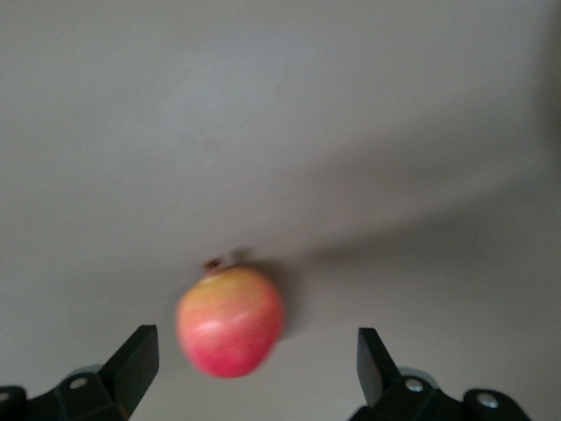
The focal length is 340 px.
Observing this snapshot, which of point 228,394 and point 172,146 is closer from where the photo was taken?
point 172,146

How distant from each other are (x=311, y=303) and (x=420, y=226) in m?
0.11

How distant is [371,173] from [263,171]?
0.08m

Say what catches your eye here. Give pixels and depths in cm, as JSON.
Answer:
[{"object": "fruit", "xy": [230, 319], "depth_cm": 22.0}]

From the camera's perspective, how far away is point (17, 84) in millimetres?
274

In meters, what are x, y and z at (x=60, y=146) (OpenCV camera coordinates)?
(-0.186, -0.055, 0.280)

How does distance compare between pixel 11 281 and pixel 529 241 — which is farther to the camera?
pixel 11 281

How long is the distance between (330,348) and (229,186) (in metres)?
0.16

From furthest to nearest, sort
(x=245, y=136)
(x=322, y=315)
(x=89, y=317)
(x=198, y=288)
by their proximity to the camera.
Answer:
(x=89, y=317), (x=322, y=315), (x=245, y=136), (x=198, y=288)

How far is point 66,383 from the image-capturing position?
0.341 feet

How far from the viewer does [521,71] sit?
0.731ft

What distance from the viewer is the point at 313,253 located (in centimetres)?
27.3

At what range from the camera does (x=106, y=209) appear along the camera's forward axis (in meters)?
0.29

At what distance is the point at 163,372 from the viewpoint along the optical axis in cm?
31.8

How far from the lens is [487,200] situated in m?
0.24

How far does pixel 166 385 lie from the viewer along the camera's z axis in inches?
12.65

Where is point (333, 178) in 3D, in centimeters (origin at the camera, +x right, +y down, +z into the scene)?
(3.8, -2.5, 25.7)

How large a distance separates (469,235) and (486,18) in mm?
147
